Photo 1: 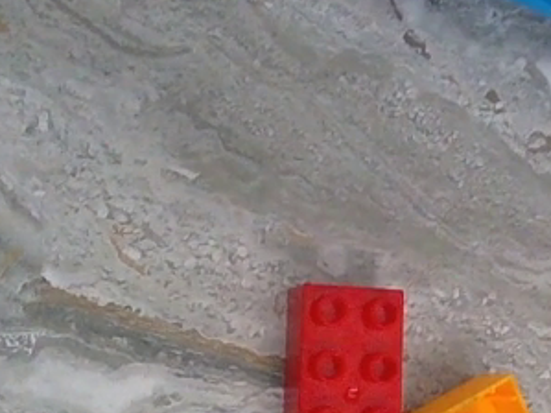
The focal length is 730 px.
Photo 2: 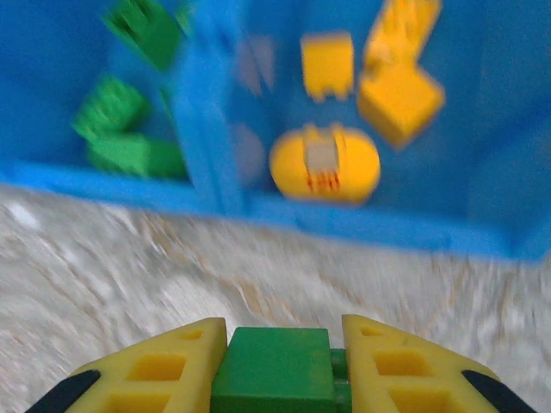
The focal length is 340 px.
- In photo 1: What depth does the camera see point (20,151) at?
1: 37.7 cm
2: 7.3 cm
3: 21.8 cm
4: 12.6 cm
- 3
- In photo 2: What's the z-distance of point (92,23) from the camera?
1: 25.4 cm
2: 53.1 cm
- 1
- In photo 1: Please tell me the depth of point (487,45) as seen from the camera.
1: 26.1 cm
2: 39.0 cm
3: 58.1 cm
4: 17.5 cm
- 1
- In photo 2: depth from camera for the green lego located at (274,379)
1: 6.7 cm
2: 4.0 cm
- 1
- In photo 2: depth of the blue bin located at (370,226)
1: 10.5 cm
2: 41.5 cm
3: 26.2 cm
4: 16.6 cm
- 4
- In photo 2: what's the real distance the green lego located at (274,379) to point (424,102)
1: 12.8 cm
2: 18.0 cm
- 2
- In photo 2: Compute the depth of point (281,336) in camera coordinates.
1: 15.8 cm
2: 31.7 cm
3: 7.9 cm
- 3
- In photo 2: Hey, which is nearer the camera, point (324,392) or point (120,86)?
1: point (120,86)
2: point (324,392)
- 2
